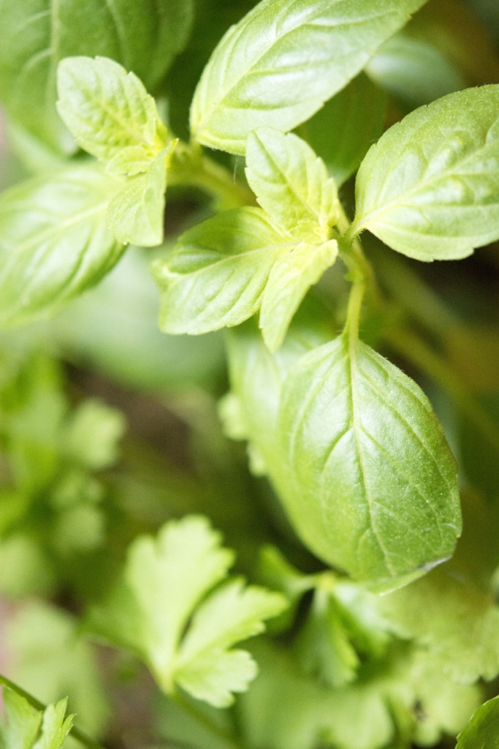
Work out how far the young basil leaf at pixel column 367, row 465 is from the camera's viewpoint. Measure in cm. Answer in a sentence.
From the lens, the young basil leaf at pixel column 367, row 465 is about 15.3 cm away.
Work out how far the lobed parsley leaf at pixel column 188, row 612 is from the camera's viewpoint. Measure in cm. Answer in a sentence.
From the lens, the lobed parsley leaf at pixel column 188, row 612 is about 20.6 cm away.
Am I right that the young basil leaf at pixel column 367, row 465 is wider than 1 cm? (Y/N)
Y
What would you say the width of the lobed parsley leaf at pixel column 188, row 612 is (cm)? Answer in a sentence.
Measured across, the lobed parsley leaf at pixel column 188, row 612 comes to 3.6 cm.
